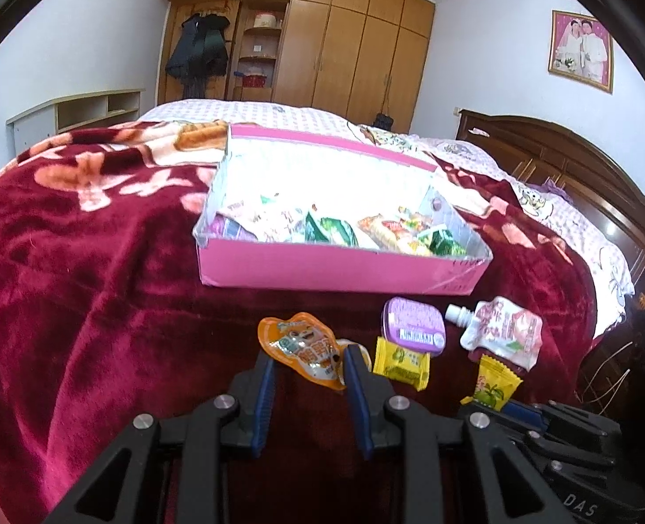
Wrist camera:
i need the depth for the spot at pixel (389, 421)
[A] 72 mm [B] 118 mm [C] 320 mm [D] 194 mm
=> A
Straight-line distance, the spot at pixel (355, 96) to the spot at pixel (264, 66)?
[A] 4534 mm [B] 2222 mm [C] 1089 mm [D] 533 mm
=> C
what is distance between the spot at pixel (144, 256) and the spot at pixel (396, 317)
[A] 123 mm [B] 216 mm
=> B
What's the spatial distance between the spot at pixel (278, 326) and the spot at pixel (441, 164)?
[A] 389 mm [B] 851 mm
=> B
